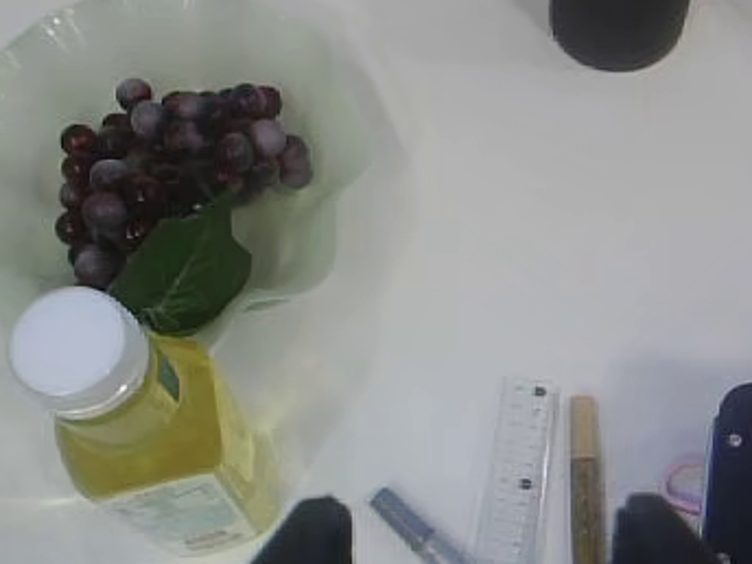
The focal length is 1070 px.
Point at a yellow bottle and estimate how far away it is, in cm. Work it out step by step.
Position in the image: (160, 449)
Opposite edges: (68, 470), (215, 372)
Apparent size = sqrt((215 - 68)**2 + (470 - 372)**2) = 177 px
Real size ~ 6.4 cm
Distance = focal length * real size / apparent size = 1070 * 6.4 / 177 = 38.7 cm
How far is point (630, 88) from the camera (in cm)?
61.7
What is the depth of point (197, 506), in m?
0.444
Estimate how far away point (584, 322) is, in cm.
56.0
